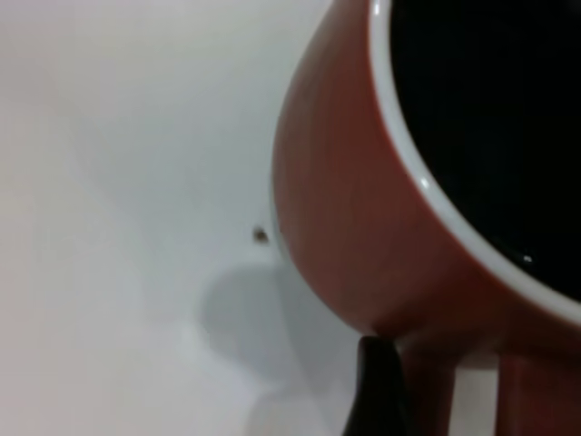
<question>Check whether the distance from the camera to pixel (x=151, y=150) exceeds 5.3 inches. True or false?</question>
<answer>True</answer>
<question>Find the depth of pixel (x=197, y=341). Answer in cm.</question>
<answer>16.3 centimetres</answer>
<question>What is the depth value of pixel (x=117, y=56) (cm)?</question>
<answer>17.1 centimetres</answer>
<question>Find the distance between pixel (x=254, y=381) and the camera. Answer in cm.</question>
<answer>16.4 centimetres</answer>
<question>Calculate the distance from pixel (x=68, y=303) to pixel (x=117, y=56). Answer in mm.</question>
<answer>76 millimetres</answer>
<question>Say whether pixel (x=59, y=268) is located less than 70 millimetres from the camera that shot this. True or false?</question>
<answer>False</answer>
